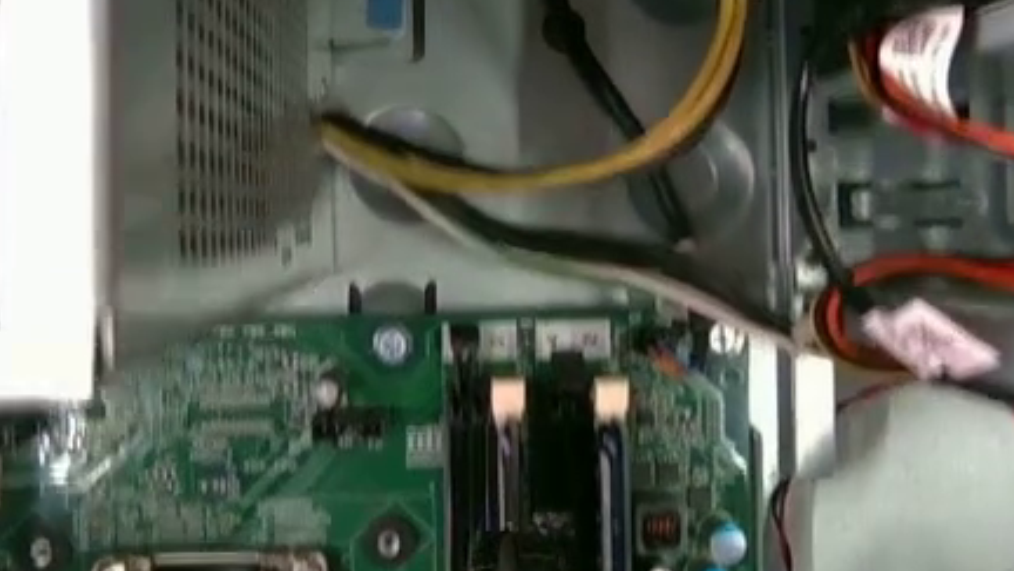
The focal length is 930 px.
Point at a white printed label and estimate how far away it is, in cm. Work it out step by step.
Position in the image: (918, 50)
Opposite edges: (916, 99), (923, 12)
Apparent size = sqrt((923 - 916)^2 + (99 - 12)^2) = 87 px
Physical size ≈ 1.4 cm
Depth = focal length * physical size / apparent size = 930 * 1.4 / 87 = 15.0 cm
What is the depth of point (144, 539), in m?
0.200
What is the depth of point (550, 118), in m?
0.216
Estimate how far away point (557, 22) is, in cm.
21.6
